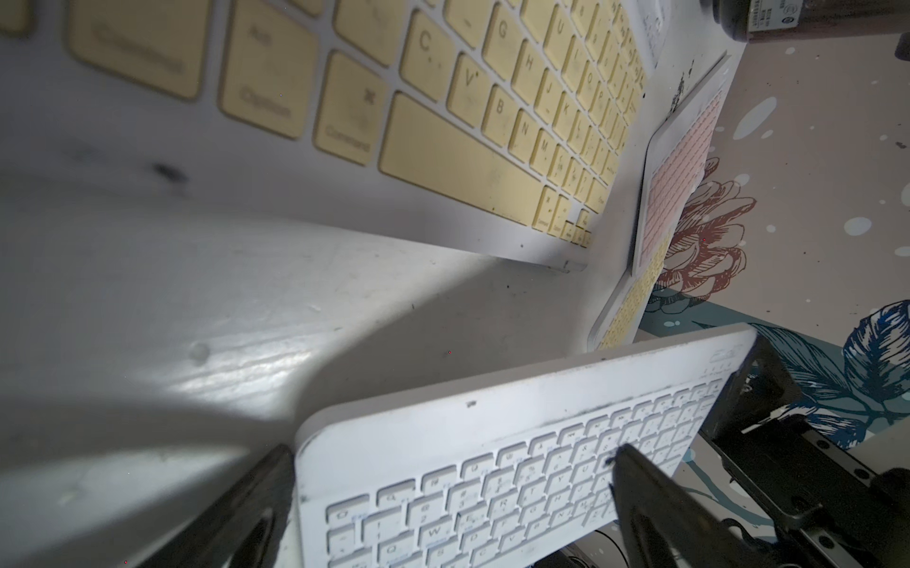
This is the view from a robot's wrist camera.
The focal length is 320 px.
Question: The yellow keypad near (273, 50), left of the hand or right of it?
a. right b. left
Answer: b. left

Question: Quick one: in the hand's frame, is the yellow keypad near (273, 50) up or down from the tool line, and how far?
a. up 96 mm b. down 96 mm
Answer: a. up 96 mm

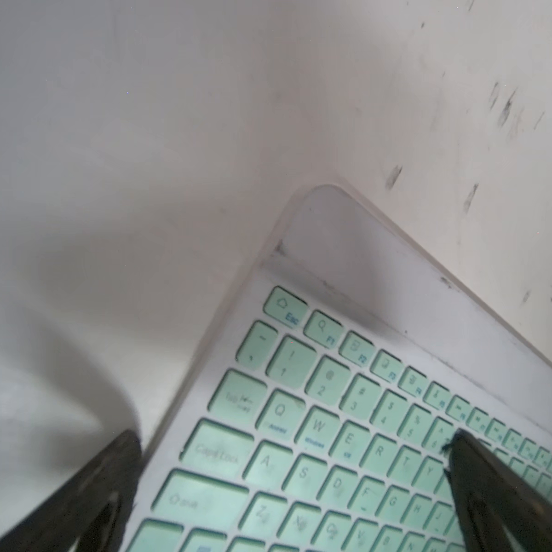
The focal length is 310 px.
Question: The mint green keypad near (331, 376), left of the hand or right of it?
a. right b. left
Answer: a. right

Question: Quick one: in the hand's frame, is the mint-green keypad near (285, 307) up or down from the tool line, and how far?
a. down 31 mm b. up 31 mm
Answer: b. up 31 mm

